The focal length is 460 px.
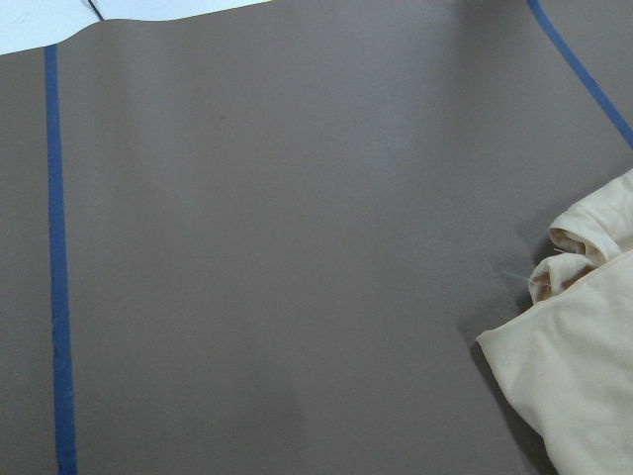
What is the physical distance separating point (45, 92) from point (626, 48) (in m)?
0.459

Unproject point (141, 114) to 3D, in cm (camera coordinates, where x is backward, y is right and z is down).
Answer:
(-34.0, -12.9, -9.3)

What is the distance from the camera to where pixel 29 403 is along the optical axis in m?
0.249

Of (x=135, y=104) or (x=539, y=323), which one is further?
(x=135, y=104)

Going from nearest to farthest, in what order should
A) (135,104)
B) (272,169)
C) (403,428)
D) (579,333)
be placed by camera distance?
(403,428) → (579,333) → (272,169) → (135,104)

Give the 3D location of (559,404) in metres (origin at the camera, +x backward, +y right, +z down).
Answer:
(-0.246, 0.130, 0.088)

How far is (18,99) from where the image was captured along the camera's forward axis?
1.141ft

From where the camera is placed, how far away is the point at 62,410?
0.248 metres

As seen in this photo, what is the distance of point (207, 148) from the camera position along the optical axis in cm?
32.6

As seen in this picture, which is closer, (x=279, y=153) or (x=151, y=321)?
(x=151, y=321)

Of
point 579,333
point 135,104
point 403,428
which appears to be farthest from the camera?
point 135,104

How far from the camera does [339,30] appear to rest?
38.1 centimetres

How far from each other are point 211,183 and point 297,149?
6.4 centimetres

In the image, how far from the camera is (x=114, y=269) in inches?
11.21

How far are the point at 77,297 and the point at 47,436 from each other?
78 millimetres

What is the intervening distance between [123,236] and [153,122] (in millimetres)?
94

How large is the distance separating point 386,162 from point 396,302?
0.102 meters

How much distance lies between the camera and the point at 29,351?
262 millimetres

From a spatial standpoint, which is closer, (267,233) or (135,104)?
(267,233)

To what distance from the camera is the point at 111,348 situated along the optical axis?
0.263 meters

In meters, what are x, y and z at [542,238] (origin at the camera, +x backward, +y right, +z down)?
(-0.294, 0.144, -0.001)

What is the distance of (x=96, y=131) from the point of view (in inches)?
13.14

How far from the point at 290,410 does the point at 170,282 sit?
4.13 inches
